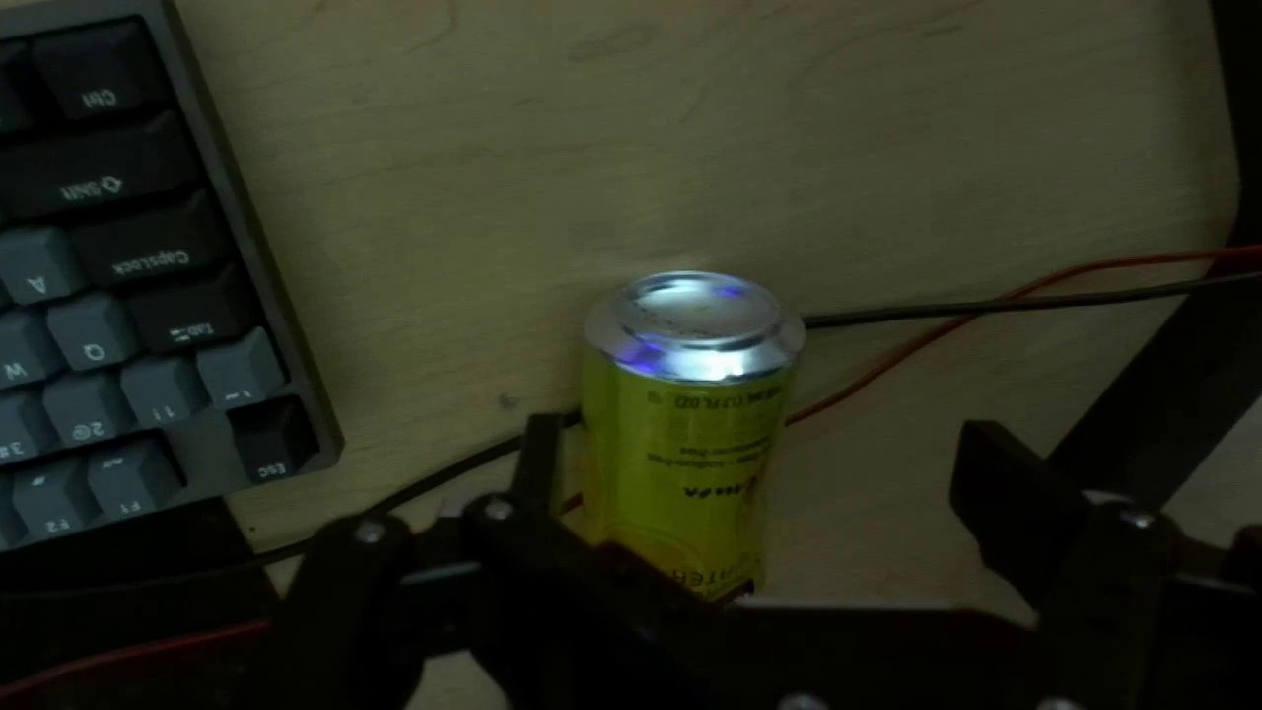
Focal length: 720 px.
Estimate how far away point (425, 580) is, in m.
0.109
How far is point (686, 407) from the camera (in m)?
0.201
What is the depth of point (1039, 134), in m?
0.254
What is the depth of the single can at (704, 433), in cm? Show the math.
Real span ≈ 5.9 cm
Endpoints: (582, 411), (773, 446)
Span in pixels = sqrt((773 - 582)^2 + (446 - 411)^2) = 194 px
Depth = focal length * real span / span in pixels = 720 * 5.9 / 194 = 21.9 cm
